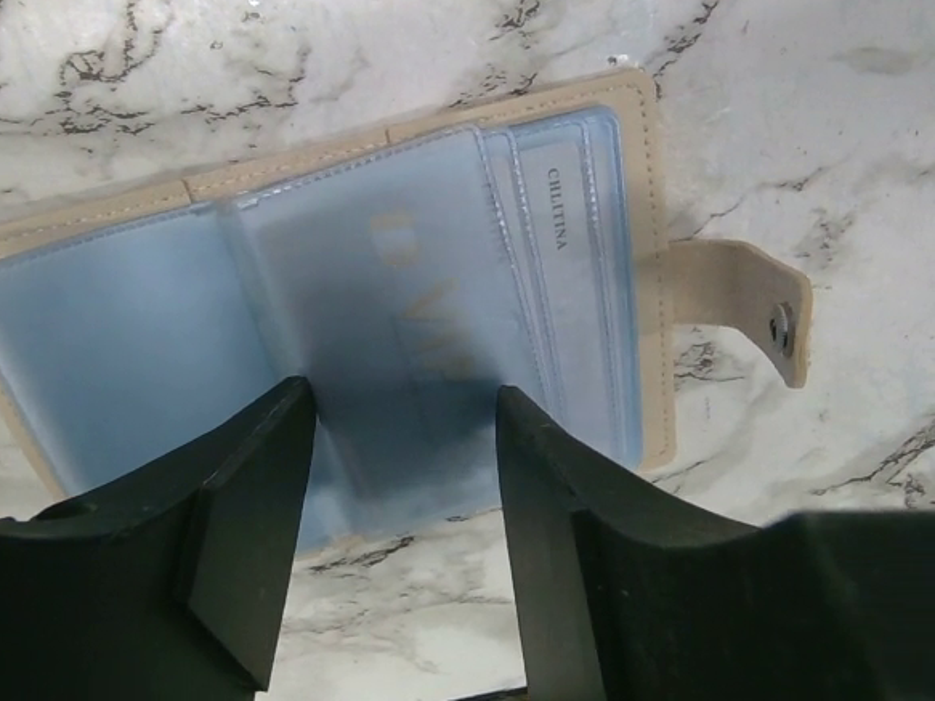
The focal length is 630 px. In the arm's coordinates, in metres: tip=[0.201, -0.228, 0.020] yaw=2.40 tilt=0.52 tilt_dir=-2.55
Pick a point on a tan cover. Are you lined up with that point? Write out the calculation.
Tan cover: at (716, 283)
Spot straight below the gripper: (398, 400)
Gap right in the picture ≈ 0.076 m
Gap up in the picture ≈ 0.026 m
Picture right, in the arm's axes = (cos(yaw), sin(yaw)) = (cos(2.40), sin(2.40)) = (-0.737, 0.675)
Picture up, in the arm's axes = (-sin(yaw), cos(yaw)) = (-0.675, -0.737)
Move = gap right * picture right + gap up * picture up = 0.076 * (-0.737, 0.675) + 0.026 * (-0.675, -0.737) = (-0.074, 0.032) m
Goal = tip + move = (0.201, -0.228) + (-0.074, 0.032) = (0.127, -0.196) m
Distance to move = sqrt((-0.074)^2 + 0.032^2) = 0.081 m
Lined up (within 0.02 m)? 0.081 >= 0.02, so no
